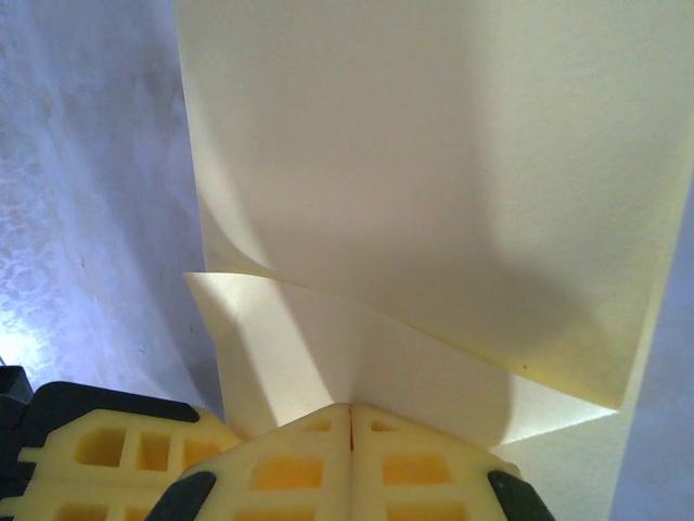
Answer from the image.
point (251, 76) vs point (135, 174) nearer:
point (251, 76)
closest between point (458, 360) and point (155, 118):
point (458, 360)
camera depth of point (275, 230) (cm):
9.5
